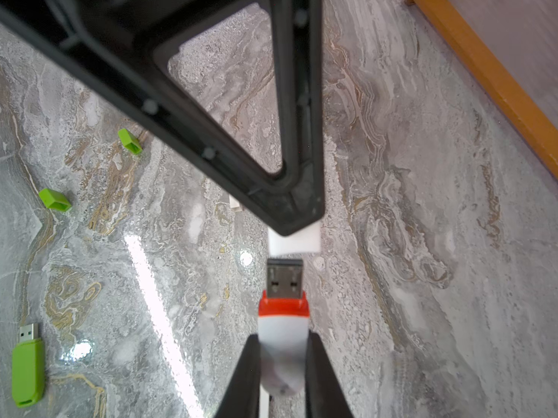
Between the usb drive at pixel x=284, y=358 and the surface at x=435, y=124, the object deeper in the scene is the surface at x=435, y=124.
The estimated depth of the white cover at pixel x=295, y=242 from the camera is 3.0 inches.
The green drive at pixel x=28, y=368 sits 7.9 inches from the camera.
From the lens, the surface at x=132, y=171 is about 9.4 inches away.
